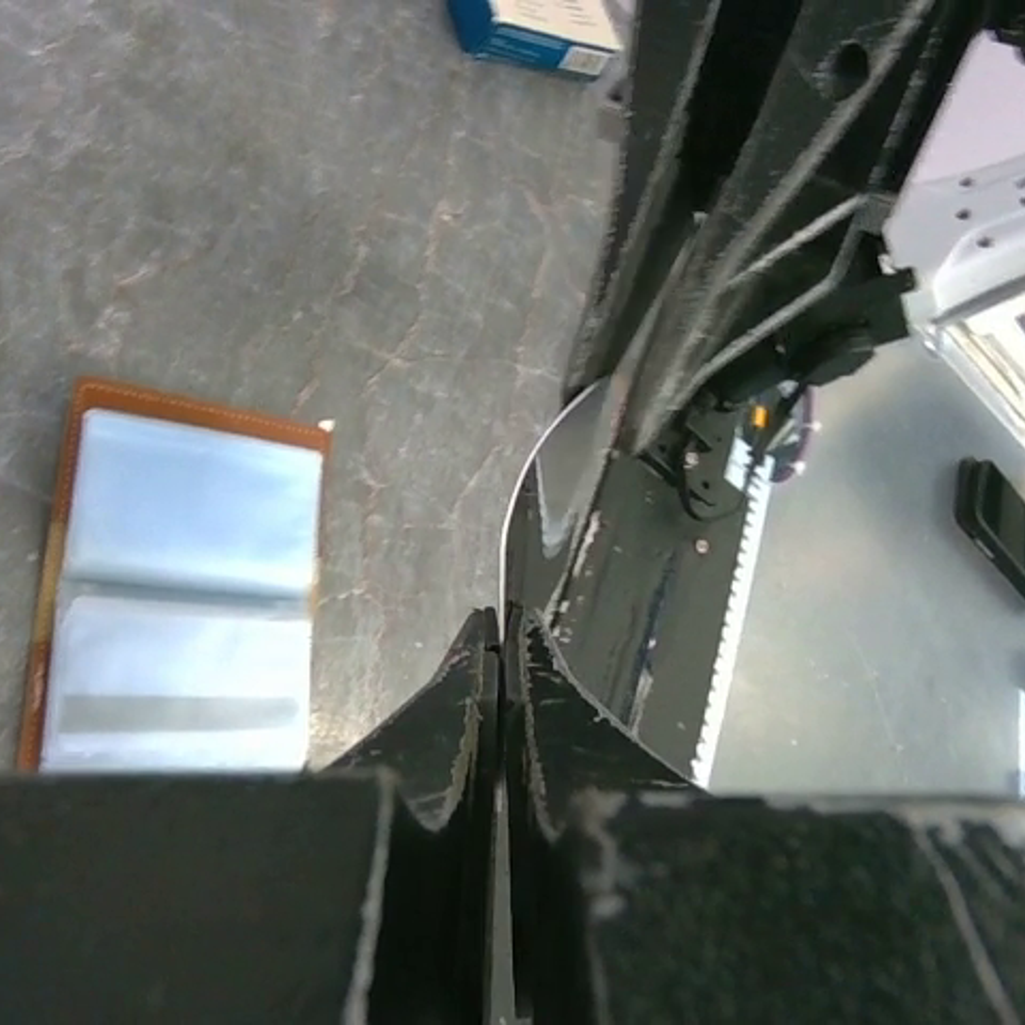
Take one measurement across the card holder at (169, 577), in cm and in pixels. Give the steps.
True size ~ 10.1 cm
Edges: (41, 572), (312, 606)
Size in the image = sqrt((312 - 41)**2 + (606 - 572)**2) = 273 px
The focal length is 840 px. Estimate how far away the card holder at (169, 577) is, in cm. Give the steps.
Depth = focal length * true size / size in the image = 840 * 10.1 / 273 = 31.1 cm
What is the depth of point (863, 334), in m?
0.45
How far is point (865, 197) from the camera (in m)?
0.19
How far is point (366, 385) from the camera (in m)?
0.41
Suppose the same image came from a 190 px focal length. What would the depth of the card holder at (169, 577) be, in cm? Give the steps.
Depth = focal length * true size / size in the image = 190 * 10.1 / 273 = 7.0 cm
